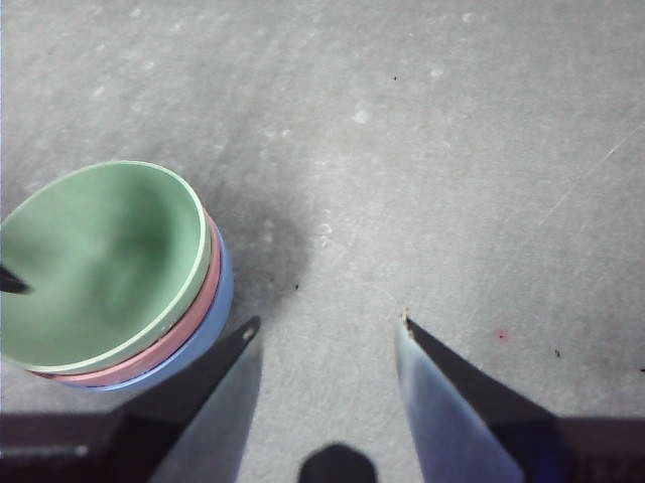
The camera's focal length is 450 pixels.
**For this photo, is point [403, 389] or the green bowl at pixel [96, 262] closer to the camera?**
point [403, 389]

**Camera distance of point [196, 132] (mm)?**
about 480 millimeters

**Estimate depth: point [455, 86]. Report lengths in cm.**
about 44.6 centimeters

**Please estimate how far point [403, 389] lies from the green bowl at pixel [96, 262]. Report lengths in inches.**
about 12.7 inches

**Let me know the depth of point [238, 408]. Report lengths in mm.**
about 103 millimeters

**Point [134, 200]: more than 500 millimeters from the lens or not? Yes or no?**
no

